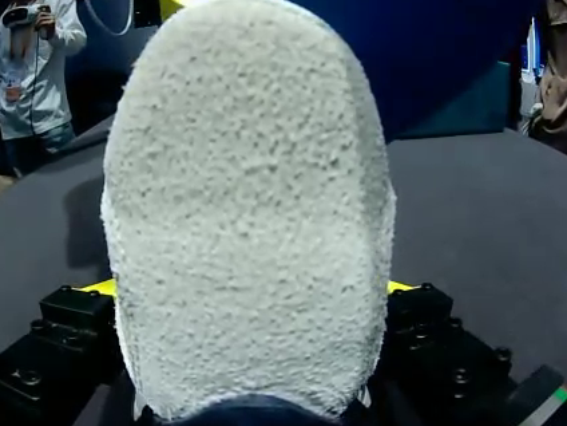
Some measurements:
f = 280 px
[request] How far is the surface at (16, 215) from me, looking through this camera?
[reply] ~215 mm
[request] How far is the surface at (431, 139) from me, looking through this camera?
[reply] ~400 mm
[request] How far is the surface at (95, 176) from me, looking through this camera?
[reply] ~309 mm
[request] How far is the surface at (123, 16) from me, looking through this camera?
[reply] ~1788 mm
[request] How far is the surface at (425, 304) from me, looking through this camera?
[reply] ~75 mm
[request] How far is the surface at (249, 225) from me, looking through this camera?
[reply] ~50 mm
